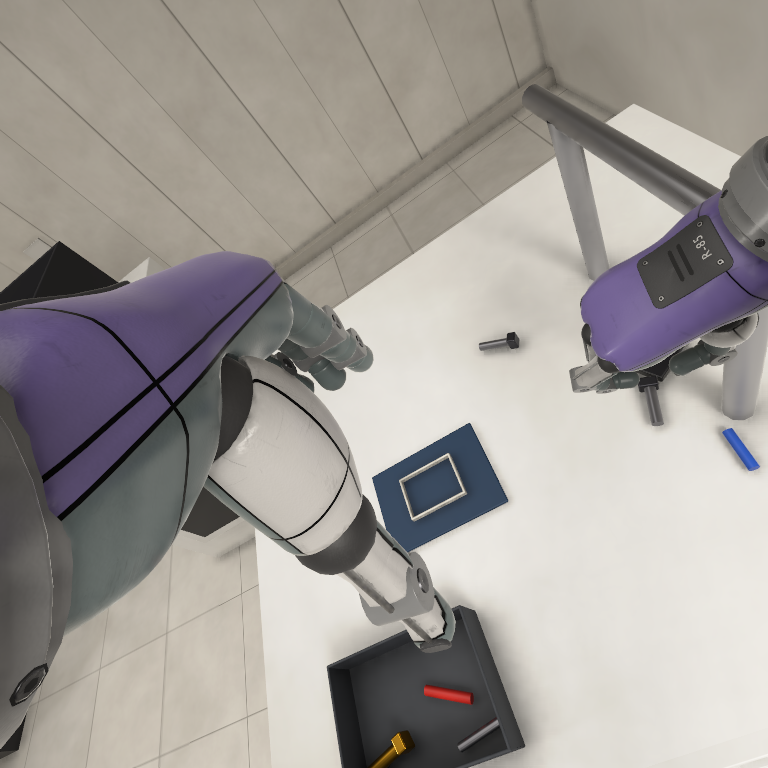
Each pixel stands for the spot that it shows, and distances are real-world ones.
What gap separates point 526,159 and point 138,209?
1.958 meters

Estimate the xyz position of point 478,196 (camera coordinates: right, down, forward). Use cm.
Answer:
(46.1, -91.4, 221.8)

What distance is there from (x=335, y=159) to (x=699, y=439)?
238.2 centimetres

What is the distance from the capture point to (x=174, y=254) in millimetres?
2555

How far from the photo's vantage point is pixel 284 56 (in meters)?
2.039

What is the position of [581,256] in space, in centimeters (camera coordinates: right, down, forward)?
(28.5, -18.4, 65.6)

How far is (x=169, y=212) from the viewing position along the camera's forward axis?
2.388 m

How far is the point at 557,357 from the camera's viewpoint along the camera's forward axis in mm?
594

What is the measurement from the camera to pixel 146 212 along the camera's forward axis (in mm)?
2360

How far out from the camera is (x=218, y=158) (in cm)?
226.5

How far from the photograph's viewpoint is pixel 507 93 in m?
2.393

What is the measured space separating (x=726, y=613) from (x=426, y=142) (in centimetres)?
256.7

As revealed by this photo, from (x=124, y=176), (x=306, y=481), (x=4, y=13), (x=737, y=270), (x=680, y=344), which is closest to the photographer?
(x=306, y=481)

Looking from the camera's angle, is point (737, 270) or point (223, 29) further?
point (223, 29)

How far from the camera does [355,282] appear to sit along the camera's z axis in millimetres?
2385

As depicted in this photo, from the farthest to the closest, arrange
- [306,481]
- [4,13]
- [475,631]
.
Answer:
[4,13] > [475,631] > [306,481]

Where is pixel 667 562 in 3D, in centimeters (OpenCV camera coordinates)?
(26.7, 16.8, 42.8)

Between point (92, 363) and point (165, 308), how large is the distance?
2.1 centimetres

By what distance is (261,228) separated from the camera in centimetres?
257.5

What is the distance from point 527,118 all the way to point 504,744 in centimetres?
262.7

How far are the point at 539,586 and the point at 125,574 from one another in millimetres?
491

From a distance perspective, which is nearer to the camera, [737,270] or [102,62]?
[737,270]

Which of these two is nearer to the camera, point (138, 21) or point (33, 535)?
point (33, 535)
